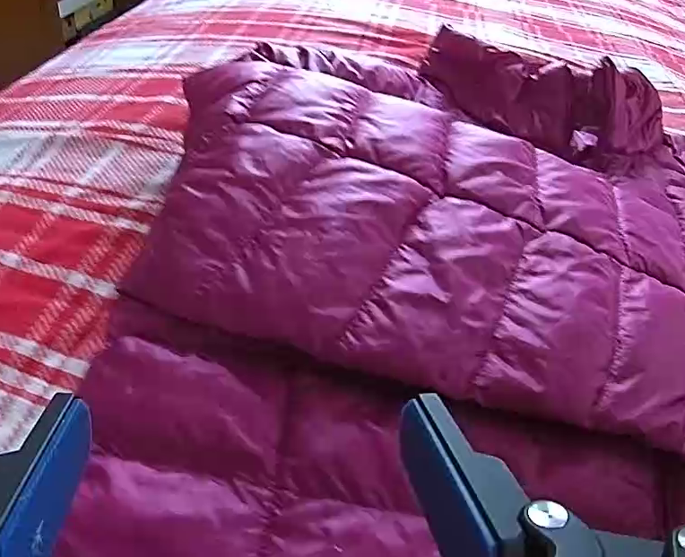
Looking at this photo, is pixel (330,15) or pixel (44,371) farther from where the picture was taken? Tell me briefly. Of the pair pixel (330,15) and pixel (44,371), the one farther out is pixel (330,15).
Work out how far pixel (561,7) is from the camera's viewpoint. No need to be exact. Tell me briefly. Measured from the camera, pixel (561,7) is 638 mm away.
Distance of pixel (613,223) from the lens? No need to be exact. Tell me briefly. From the lens, pixel (613,223) is about 222 mm away.
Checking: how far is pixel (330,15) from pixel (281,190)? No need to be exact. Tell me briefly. Taking depth into account, pixel (330,15) and pixel (281,190) are 347 mm apart.
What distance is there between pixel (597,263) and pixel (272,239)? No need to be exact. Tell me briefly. A straight line from pixel (597,263) to pixel (272,239) would be 129 mm long.
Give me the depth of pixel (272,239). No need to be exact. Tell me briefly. Measured from the camera, pixel (272,239) is 192 mm away.
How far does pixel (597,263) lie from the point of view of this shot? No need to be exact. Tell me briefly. From the lens, pixel (597,263) is about 206 mm away.
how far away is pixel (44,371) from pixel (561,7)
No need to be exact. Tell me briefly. From pixel (561,7) to pixel (44,371) it is 730 mm.
